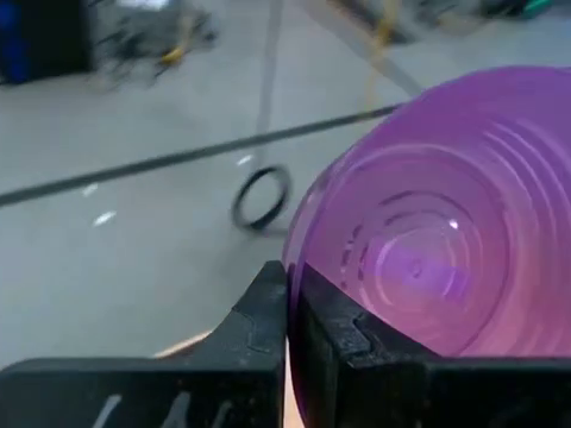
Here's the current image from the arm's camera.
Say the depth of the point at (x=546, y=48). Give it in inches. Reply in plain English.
From the viewpoint of this photo, the point at (x=546, y=48) is 150.6 in away.
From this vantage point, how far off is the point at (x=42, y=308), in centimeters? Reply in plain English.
The depth of the point at (x=42, y=308) is 117.5 cm.
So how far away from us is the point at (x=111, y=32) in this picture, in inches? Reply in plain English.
Looking through the camera, the point at (x=111, y=32) is about 85.9 in away.
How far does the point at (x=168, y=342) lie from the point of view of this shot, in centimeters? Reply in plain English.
From the lens, the point at (x=168, y=342) is about 121.5 cm away.
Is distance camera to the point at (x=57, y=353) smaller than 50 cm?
no
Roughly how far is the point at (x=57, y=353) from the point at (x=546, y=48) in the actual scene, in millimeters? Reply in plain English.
The distance separating the point at (x=57, y=353) and the point at (x=546, y=48) is roughly 4605 mm.
